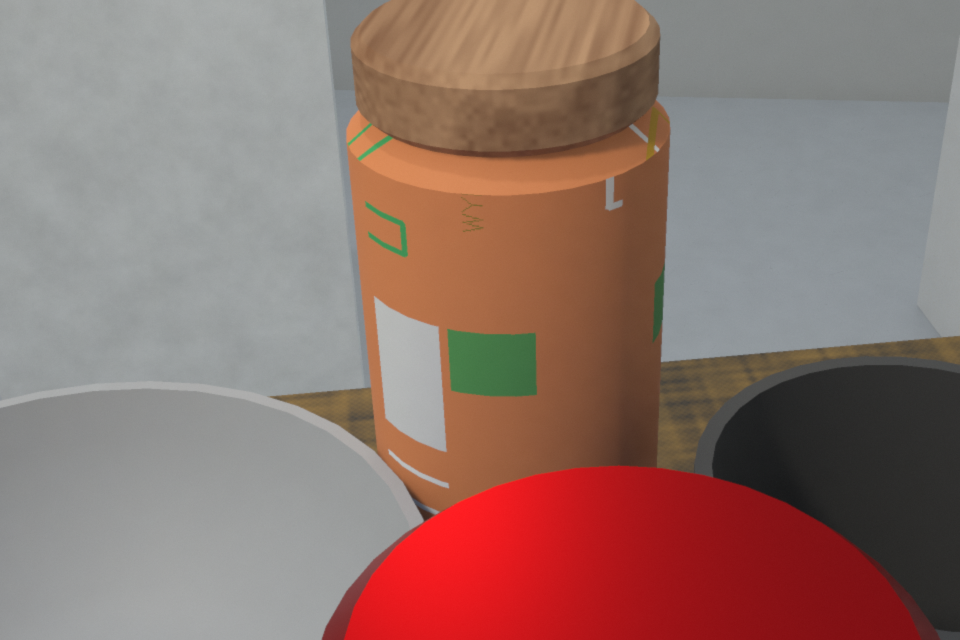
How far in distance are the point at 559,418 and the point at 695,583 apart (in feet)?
0.30

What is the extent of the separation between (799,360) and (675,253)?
6.477 feet

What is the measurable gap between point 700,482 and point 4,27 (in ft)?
4.21

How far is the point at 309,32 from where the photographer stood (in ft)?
4.41

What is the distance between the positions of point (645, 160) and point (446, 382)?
0.182ft

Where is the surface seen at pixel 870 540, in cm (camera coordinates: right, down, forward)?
(8.2, 4.6, 27.2)

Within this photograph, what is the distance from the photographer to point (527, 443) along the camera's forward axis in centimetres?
24.8

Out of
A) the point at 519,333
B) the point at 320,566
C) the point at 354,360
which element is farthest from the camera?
the point at 354,360

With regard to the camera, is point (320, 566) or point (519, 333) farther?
point (320, 566)

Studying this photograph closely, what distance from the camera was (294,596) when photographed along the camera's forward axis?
29.0cm

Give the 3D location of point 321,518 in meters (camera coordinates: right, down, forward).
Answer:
(-0.035, 0.044, 0.288)

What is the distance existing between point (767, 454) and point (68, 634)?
16.3cm

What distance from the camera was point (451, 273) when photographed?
0.758 feet

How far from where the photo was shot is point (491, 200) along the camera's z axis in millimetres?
222

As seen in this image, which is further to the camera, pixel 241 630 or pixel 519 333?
pixel 241 630

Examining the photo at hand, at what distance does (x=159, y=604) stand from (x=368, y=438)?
8.8 cm

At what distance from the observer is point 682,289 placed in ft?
7.35

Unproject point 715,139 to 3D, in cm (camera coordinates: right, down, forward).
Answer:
(50.0, -38.3, 276.7)

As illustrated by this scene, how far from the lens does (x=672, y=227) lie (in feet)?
7.99

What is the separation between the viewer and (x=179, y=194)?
4.666ft

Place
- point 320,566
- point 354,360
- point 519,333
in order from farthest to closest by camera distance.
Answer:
point 354,360 → point 320,566 → point 519,333

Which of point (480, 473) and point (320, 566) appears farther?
point (320, 566)

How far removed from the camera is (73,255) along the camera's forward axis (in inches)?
57.00
